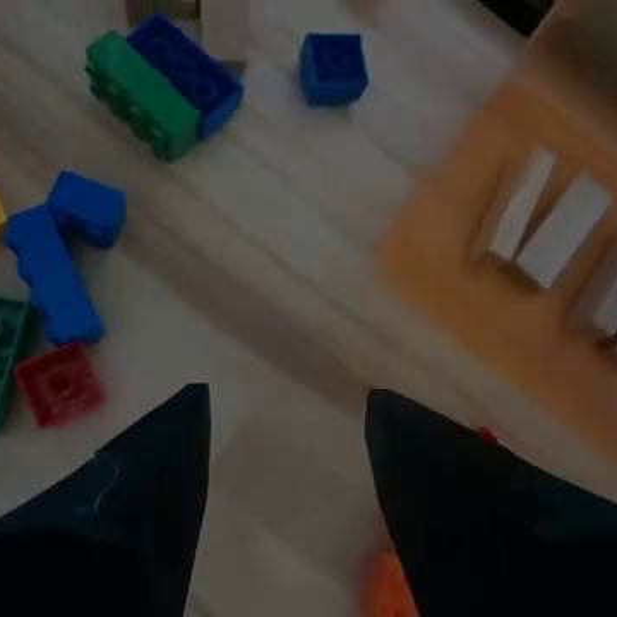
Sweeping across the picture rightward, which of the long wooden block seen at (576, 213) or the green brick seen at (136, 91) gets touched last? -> The long wooden block
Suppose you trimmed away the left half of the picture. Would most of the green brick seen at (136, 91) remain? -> No
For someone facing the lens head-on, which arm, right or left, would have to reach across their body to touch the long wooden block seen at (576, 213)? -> Right
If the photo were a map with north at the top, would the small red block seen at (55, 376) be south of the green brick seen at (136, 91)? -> Yes
